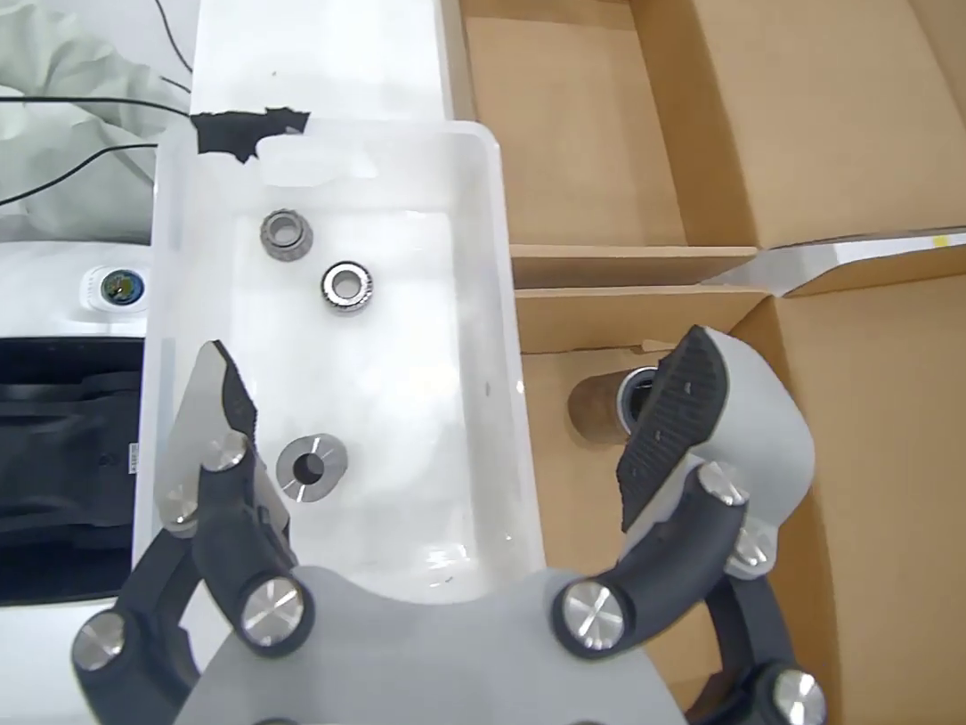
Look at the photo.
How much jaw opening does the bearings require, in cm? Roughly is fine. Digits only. 4
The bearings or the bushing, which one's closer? bushing
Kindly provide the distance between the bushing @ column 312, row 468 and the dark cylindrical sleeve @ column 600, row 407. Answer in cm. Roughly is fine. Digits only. 19
